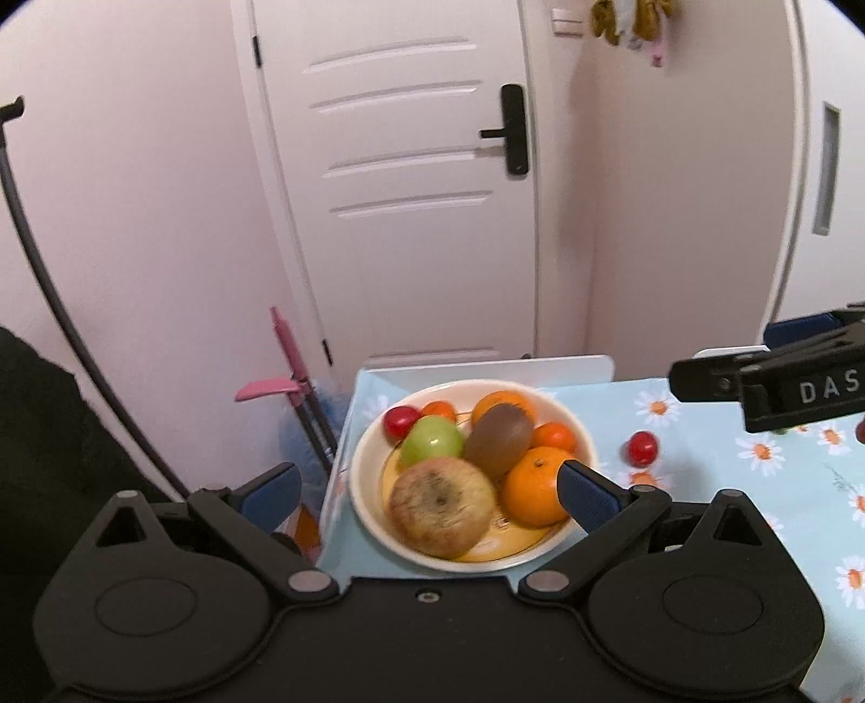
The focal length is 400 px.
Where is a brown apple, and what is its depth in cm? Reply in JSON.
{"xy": [442, 506], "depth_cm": 25.7}
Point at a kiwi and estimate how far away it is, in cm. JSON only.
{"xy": [499, 439], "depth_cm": 29.1}
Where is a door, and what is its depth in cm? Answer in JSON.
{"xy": [411, 179], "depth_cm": 110.7}
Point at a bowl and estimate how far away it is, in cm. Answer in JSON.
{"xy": [485, 550], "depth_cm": 28.3}
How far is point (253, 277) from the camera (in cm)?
107.1
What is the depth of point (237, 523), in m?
0.077
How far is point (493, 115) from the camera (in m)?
0.975
